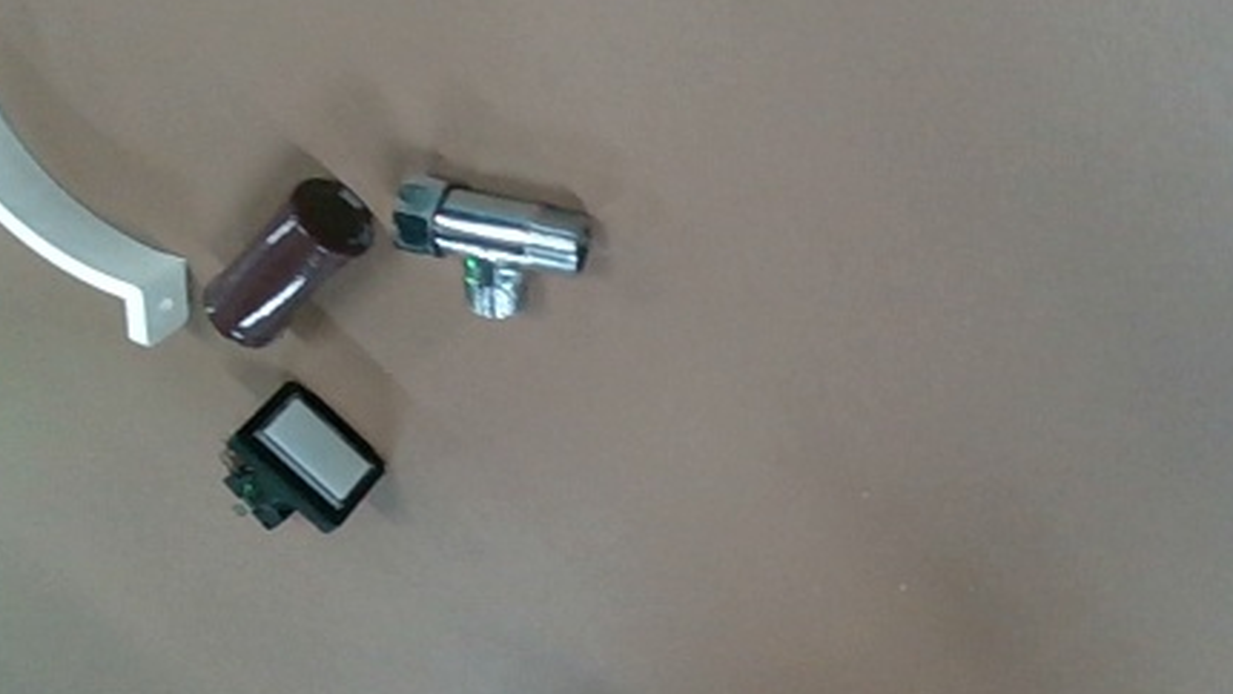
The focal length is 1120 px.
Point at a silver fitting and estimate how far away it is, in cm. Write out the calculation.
Location: (503, 239)
Endpoints: (395, 231), (573, 274)
Apparent size = √((573 - 395)² + (274 - 231)²) = 183 px
Real size ≈ 5.6 cm
Distance from the camera = focal length × real size / apparent size = 1120 × 5.6 / 183 = 34.3 cm
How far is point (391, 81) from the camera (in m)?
0.337
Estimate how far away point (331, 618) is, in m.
0.491
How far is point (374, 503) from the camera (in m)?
0.443
